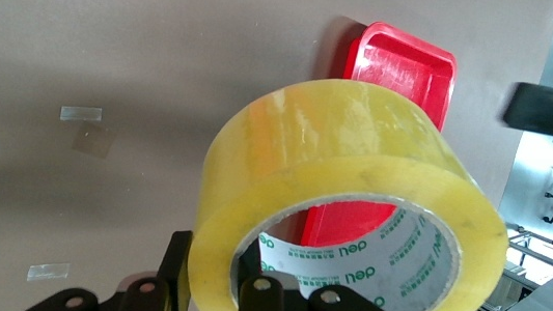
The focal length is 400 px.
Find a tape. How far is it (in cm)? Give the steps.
Location: (328, 140)
Opposite edges: (198, 208), (494, 209)
Size in pixels = sqrt((494 - 198)^2 + (209 - 208)^2) = 296 px
Actual size: about 9.1 cm
Distance = focal length * actual size / size in pixels = 400 * 9.1 / 296 = 12.3 cm
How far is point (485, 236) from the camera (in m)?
0.12
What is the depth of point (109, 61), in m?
0.32
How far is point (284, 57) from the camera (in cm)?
44.2
